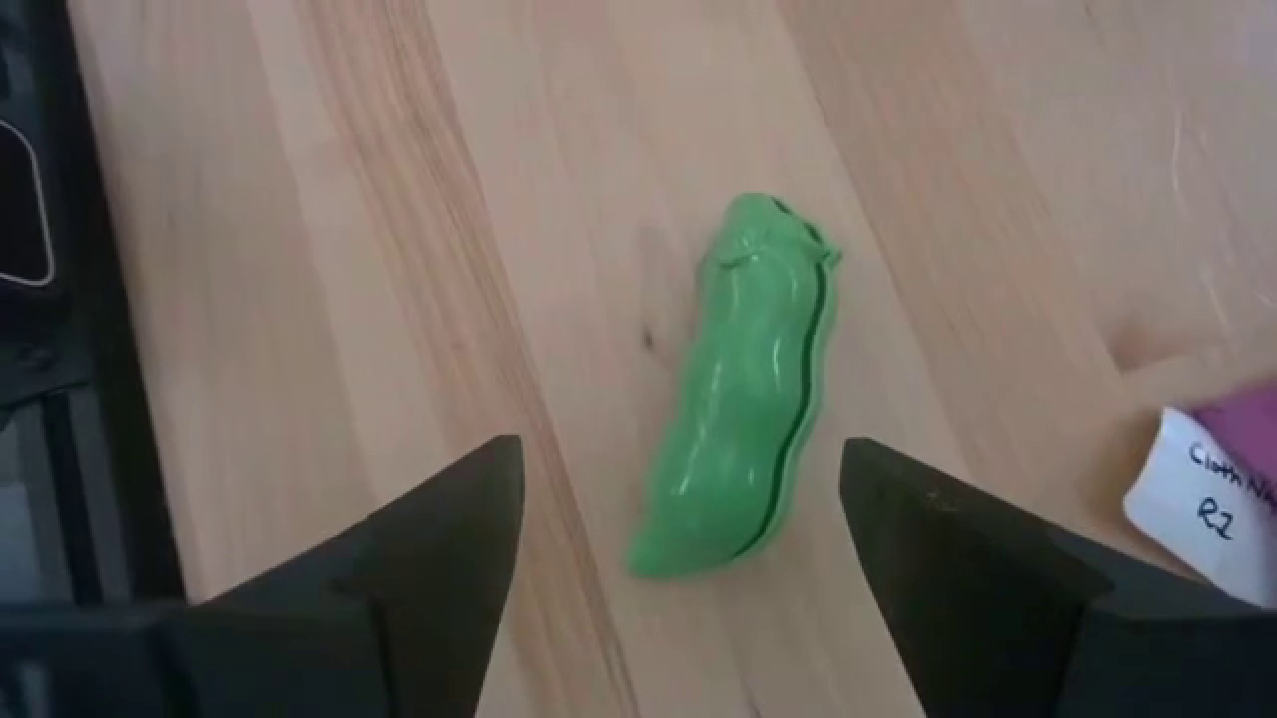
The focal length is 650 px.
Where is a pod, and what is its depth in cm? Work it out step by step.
Location: (739, 407)
Opposite edges: (699, 572), (793, 209)
Span in the image = sqrt((793 - 699)**2 + (572 - 209)**2) = 375 px
Real span ~ 8.4 cm
Distance = focal length * real span / span in the image = 650 * 8.4 / 375 = 14.6 cm
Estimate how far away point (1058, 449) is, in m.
0.16
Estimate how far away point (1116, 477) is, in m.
0.16
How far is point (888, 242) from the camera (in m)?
0.17
